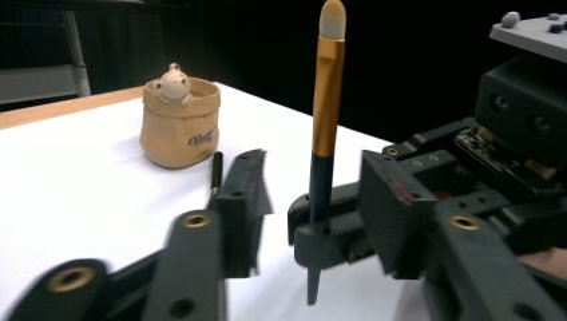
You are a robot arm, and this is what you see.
Prompt: Which one's further back, point 222,74 or the slim makeup brush located at 328,121?
Response: point 222,74

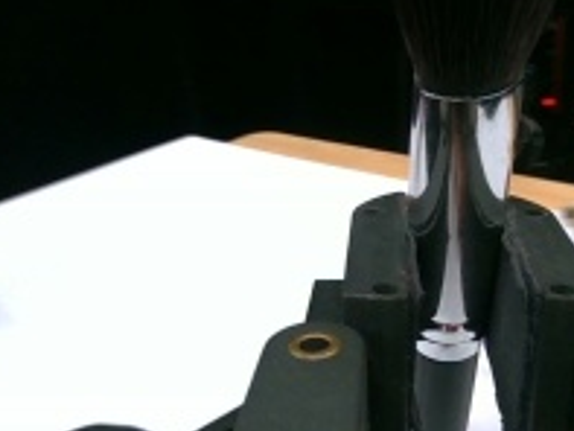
Prompt: Which one's further back, point 193,222 or point 485,333?
Response: point 193,222

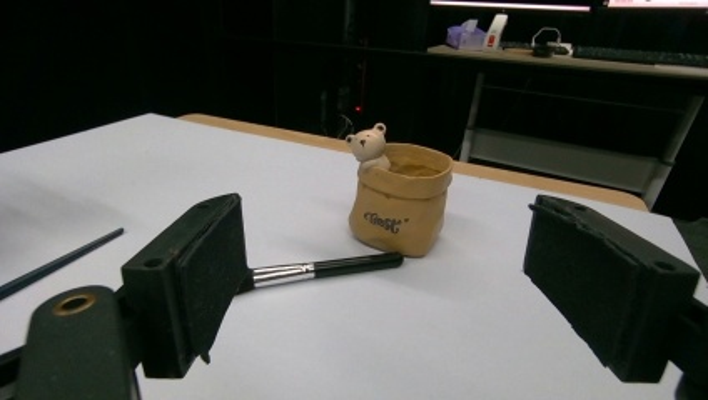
Prompt: Which one's further back, point 540,187 or the tan pot located at 399,207?
Response: point 540,187

